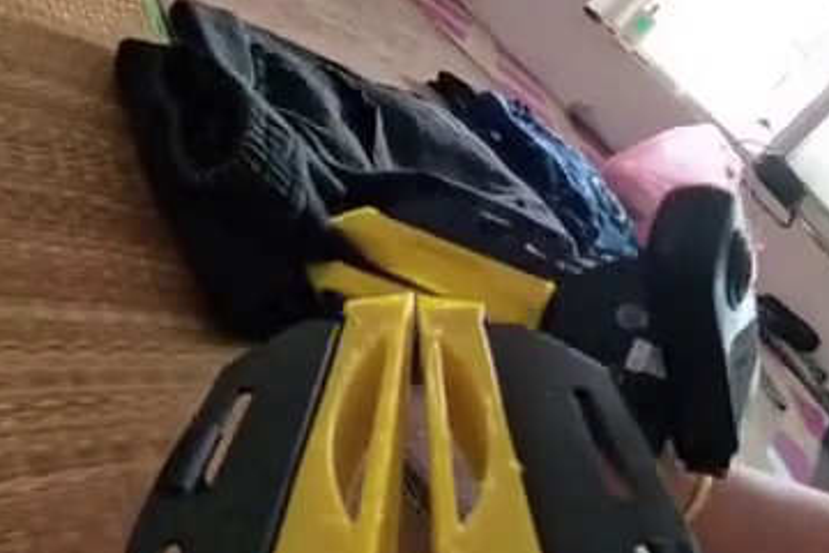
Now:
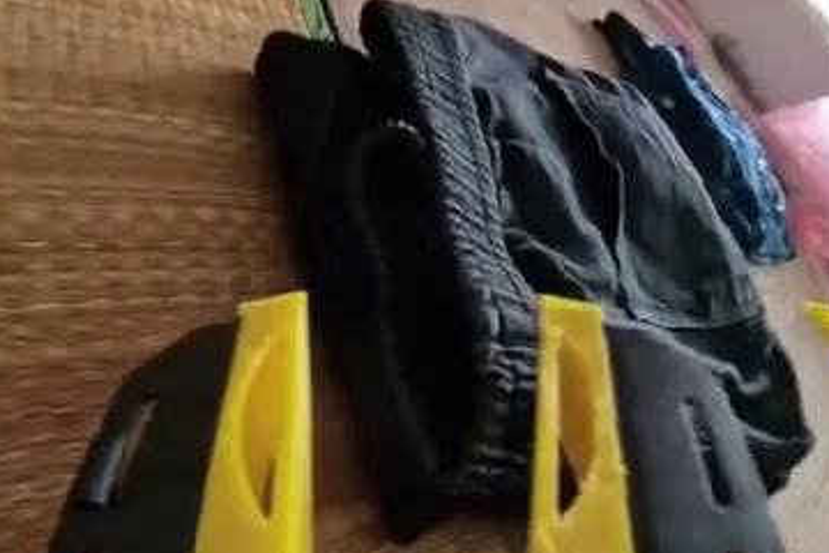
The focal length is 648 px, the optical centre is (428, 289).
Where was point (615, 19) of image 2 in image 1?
[448, 77]
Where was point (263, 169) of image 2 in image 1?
[120, 119]
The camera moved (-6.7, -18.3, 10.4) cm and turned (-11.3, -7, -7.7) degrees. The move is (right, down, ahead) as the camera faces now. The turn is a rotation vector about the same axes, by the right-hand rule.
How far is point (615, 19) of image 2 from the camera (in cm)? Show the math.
Same point in image 1: (448, 77)
Lens distortion: too large to triangulate
Estimated depth ≈ 105.9 cm
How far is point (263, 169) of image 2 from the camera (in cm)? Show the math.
Same point in image 1: (120, 119)
Lens distortion: too large to triangulate
Estimated depth ≈ 34.4 cm
